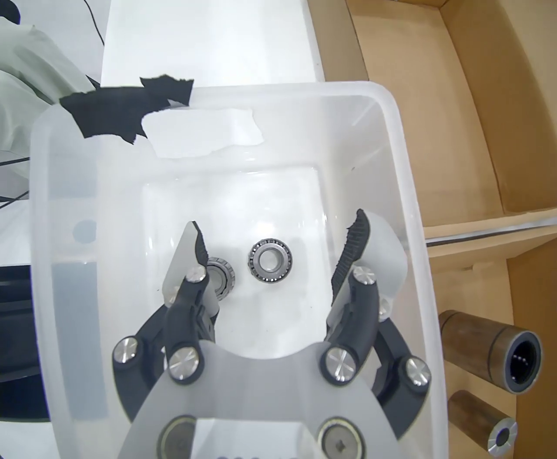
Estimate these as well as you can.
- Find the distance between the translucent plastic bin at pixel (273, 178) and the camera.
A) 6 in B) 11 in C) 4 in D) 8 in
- D) 8 in
